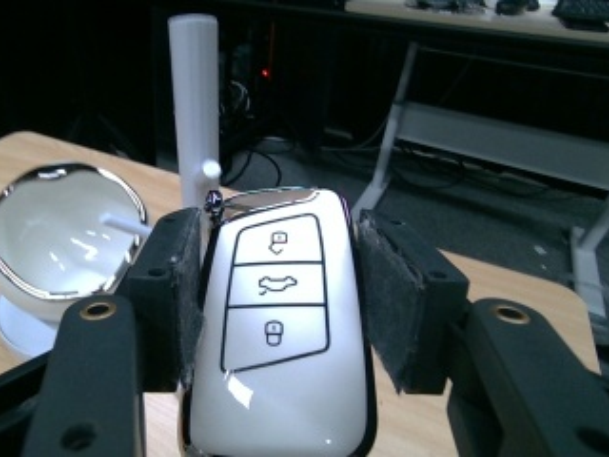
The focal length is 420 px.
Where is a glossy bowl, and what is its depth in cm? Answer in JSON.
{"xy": [67, 244], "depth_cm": 38.5}
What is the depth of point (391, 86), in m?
1.816
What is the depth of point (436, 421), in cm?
30.3
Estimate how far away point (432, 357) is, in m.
0.076
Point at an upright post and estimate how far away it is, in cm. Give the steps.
Position in the image: (195, 94)
Endpoints: (173, 110), (216, 110)
Apparent span = 216 - 173 = 43 px
Physical span: about 2.0 cm
Depth = focal length * physical span / apparent span = 420 * 2.0 / 43 = 19.5 cm
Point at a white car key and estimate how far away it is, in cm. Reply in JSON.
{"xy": [280, 334], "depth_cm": 8.2}
